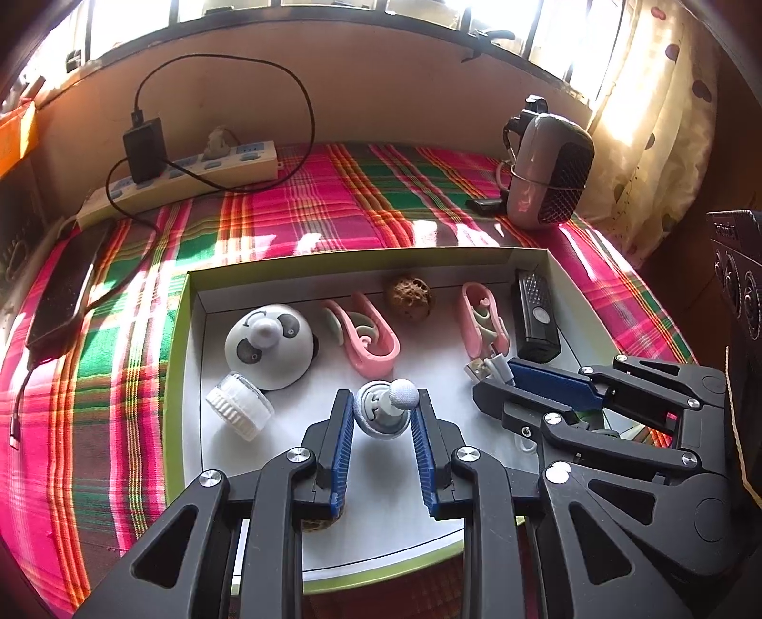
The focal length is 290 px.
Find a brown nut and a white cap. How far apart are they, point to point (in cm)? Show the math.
Brown nut: pixel (410, 295), depth ≈ 15.5 cm
White cap: pixel (238, 412), depth ≈ 10.0 cm
Offset in the image plane ≈ 8.5 cm
Depth offset = 15.5 - 10.0 = 5.5 cm
Straight-line distance = √(offset in the image plane² + depth offset²) = √(8.5² + 5.5²) = 10.1 cm
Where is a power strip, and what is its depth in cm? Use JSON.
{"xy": [186, 179], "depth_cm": 22.3}
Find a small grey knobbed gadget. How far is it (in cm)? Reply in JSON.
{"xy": [384, 414], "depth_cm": 10.8}
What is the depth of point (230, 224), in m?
0.213
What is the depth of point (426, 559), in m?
0.072
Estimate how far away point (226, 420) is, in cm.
10.0
